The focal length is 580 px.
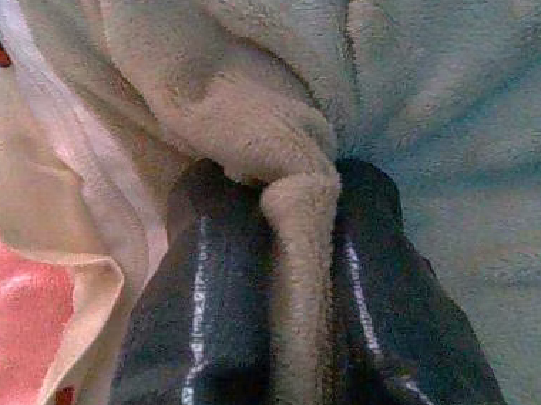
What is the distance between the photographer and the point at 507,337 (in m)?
0.093

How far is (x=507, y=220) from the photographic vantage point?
9.8 centimetres

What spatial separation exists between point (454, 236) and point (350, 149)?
0.95 inches

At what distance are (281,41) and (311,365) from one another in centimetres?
4.4

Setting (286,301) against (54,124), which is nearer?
(286,301)

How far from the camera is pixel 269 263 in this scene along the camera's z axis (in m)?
0.067

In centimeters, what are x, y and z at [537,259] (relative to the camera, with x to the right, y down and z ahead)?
(4.2, 0.9, 9.5)

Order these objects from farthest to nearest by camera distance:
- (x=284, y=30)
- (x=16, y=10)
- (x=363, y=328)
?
(x=16, y=10) → (x=284, y=30) → (x=363, y=328)

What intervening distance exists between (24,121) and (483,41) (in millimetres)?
94

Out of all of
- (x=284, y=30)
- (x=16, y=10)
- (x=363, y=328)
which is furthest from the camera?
(x=16, y=10)

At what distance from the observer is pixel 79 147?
11.0 centimetres

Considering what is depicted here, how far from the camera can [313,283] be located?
0.211 ft

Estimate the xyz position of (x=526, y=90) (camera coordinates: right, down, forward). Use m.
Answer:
(0.040, -0.018, 0.093)

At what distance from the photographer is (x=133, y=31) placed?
0.268 feet

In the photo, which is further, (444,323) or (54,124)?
(54,124)

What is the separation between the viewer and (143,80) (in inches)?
3.33

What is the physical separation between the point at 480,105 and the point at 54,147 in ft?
0.268

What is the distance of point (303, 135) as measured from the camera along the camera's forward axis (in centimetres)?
7.5

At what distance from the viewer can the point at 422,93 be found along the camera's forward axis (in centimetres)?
9.1

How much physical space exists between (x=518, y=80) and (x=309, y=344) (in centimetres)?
5.7

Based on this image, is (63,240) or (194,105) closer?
(194,105)

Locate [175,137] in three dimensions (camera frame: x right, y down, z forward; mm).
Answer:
(-14, -10, 87)

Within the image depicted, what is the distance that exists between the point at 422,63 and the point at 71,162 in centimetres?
6.8
